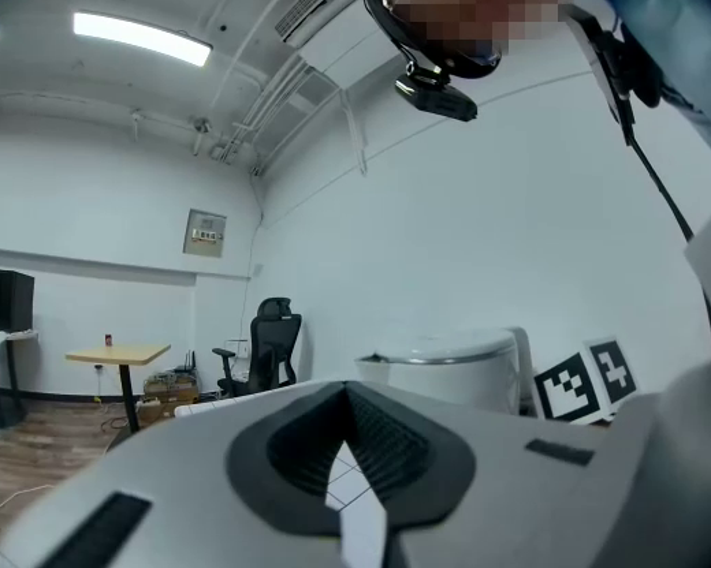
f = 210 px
- distance between the surface at <387, 120> and the surface at <527, 242>: 126.5 cm
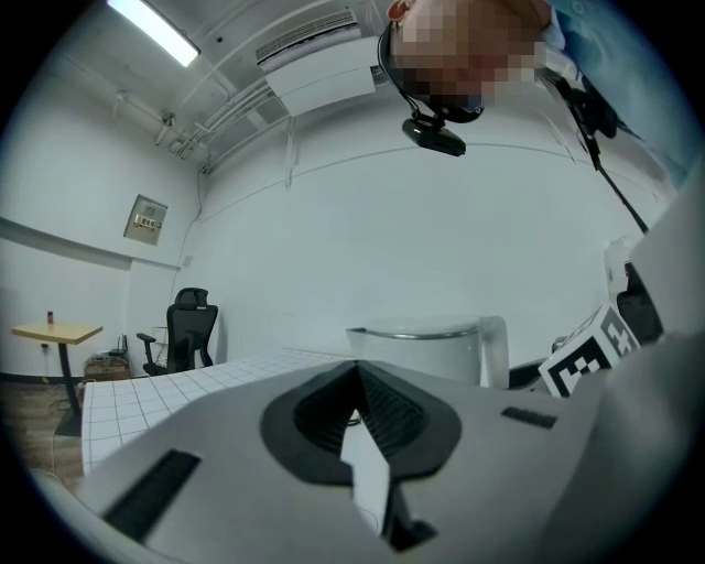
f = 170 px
- distance between the surface at <486, 156> and the surface at <269, 165>: 188.1 cm
